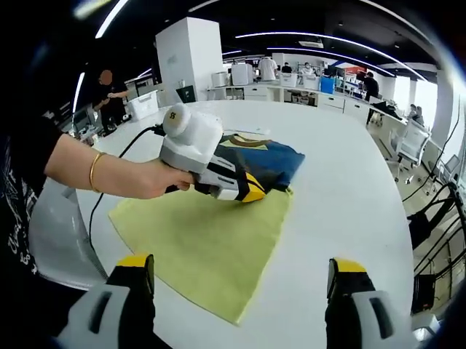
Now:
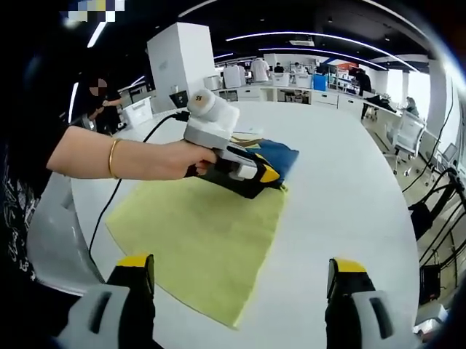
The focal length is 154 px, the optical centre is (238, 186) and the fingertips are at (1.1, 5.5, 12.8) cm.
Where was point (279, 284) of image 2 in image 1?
[281, 284]
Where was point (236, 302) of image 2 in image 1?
[239, 300]
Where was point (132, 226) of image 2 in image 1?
[135, 220]
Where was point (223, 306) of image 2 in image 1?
[226, 303]
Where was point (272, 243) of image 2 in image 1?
[276, 245]
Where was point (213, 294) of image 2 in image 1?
[217, 292]
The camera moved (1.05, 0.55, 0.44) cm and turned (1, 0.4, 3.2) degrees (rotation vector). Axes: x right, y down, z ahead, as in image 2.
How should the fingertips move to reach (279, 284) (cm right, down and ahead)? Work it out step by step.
Same point in image 1: (281, 284)
Lens distortion: too large to triangulate
Depth ≈ 15.4 cm
Right of the camera ≈ 4.9 cm
Down from the camera ≈ 11.9 cm
From the fingertips = (right, down, depth) - fingertips = (4.9, 11.9, 15.4) - (1.1, 5.5, 12.8) = (3.8, 6.4, 2.6) cm
Between the fingers? no
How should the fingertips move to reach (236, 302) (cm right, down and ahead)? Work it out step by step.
Same point in image 1: (239, 300)
Lens distortion: too large to triangulate
Depth ≈ 14.3 cm
Right of the camera ≈ -0.3 cm
Down from the camera ≈ 13.7 cm
From the fingertips = (right, down, depth) - fingertips = (-0.3, 13.7, 14.3) - (1.1, 5.5, 12.8) = (-1.4, 8.2, 1.5) cm
Between the fingers? no
